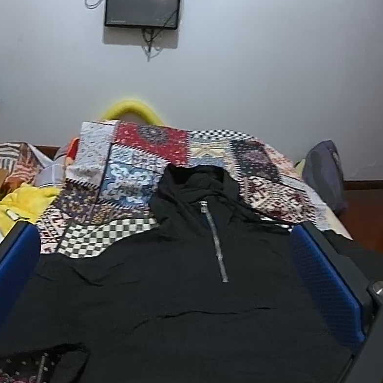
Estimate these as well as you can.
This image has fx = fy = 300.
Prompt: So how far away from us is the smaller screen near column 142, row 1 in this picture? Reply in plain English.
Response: Seen from the camera, the smaller screen near column 142, row 1 lies at a depth of 126.3 centimetres.

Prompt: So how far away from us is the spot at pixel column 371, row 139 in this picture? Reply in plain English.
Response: Seen from the camera, the spot at pixel column 371, row 139 lies at a depth of 188.2 centimetres.

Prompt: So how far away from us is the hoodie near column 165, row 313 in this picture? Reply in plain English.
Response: Seen from the camera, the hoodie near column 165, row 313 lies at a depth of 41.3 centimetres.

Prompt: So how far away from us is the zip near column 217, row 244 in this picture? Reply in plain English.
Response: Seen from the camera, the zip near column 217, row 244 lies at a depth of 55.8 centimetres.

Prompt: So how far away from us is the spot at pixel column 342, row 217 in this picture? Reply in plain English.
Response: Seen from the camera, the spot at pixel column 342, row 217 lies at a depth of 173.2 centimetres.

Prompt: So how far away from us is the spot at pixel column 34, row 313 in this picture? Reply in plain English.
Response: Seen from the camera, the spot at pixel column 34, row 313 lies at a depth of 37.7 centimetres.

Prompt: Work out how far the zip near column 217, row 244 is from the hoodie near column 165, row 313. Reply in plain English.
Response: From the zip near column 217, row 244 to the hoodie near column 165, row 313 it is 18.5 centimetres.

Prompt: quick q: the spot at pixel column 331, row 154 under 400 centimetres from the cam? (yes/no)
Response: yes

